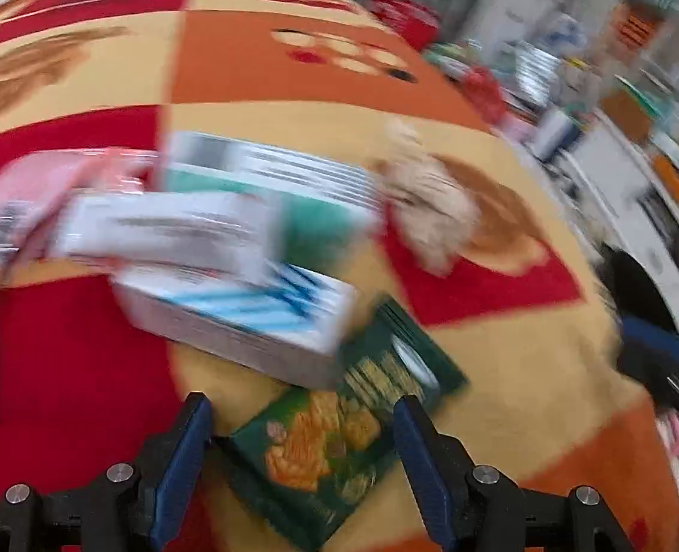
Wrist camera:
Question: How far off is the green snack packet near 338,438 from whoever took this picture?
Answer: 10.4 centimeters

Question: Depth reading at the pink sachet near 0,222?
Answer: 10.3 centimeters

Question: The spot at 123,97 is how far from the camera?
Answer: 20.1 centimeters

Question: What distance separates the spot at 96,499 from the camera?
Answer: 5.5 centimeters

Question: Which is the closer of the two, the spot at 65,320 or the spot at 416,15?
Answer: The spot at 65,320

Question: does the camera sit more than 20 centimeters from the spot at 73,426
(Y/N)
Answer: N

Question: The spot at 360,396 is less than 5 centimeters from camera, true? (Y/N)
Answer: N

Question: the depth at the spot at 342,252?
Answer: 13.4 centimeters

